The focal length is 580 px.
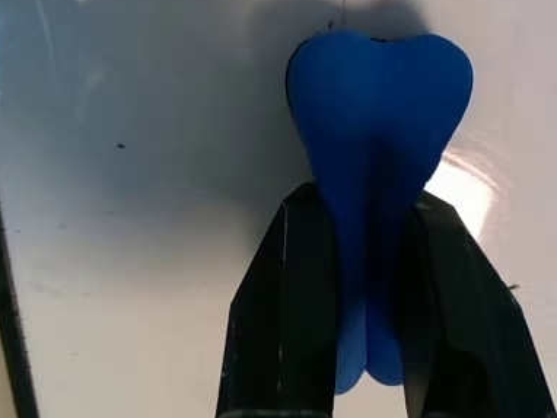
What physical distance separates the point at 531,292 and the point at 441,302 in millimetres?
62

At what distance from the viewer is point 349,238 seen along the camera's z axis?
0.11 meters

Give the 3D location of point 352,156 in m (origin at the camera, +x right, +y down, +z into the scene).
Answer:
(0.013, -0.010, 0.103)

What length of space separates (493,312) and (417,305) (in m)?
0.01

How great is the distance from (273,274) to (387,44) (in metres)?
0.05

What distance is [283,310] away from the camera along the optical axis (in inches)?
3.32

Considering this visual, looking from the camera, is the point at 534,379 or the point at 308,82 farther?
the point at 308,82

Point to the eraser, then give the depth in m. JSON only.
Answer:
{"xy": [378, 130], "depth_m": 0.101}

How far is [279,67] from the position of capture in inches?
4.18

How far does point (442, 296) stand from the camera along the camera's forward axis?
8.6 cm

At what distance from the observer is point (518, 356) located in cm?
7.8

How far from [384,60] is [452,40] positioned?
1.6 centimetres

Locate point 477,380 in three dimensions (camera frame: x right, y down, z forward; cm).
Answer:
(2.7, 2.3, 7.7)

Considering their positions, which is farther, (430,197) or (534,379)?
(430,197)

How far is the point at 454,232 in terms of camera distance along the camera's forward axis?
0.10 metres

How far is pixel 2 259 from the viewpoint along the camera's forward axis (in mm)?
115

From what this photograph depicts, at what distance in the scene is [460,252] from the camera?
94 mm
